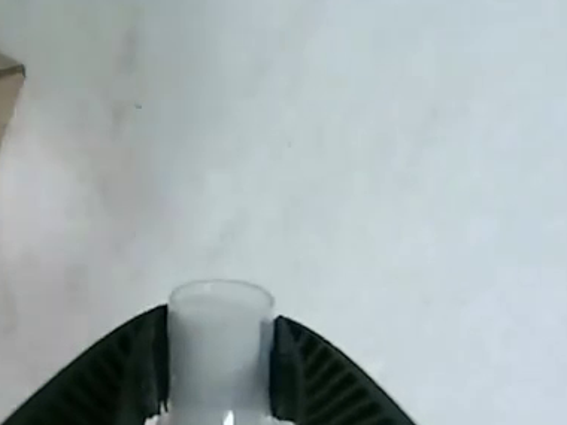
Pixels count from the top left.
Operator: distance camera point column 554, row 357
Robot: The camera is 8 in from point column 554, row 357.
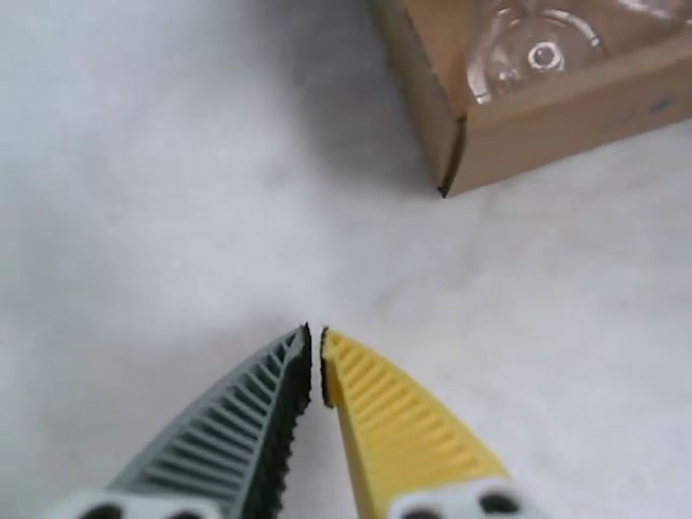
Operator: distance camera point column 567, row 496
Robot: The camera is 5 in from point column 567, row 496.
